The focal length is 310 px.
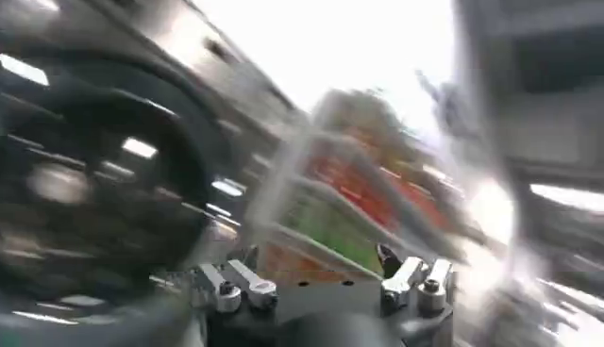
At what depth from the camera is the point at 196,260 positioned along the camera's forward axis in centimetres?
76.4

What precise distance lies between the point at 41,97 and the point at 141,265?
1.241ft

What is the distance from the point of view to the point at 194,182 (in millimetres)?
748

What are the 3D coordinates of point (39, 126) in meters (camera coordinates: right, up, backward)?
(-0.477, 0.092, -0.546)

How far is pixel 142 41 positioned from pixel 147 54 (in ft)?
0.080

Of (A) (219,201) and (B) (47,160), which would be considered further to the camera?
(A) (219,201)

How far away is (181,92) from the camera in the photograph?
678 mm

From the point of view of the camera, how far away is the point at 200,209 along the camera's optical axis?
2.517 ft

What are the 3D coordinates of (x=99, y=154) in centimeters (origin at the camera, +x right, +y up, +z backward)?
(-40.7, 4.7, -60.6)

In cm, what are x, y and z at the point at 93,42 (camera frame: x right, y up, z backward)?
(-39.9, 25.6, -57.6)

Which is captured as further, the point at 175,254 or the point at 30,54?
the point at 175,254

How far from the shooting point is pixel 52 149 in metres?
0.561

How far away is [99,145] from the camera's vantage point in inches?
23.85

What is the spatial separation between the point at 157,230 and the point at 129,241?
0.195ft

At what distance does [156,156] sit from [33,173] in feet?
0.687

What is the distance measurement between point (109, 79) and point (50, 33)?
0.109m

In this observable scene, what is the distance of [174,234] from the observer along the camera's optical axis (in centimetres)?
72.4

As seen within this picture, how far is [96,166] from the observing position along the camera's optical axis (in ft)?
1.982

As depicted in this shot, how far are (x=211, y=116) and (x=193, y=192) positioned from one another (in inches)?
7.50

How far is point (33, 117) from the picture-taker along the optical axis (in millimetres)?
540
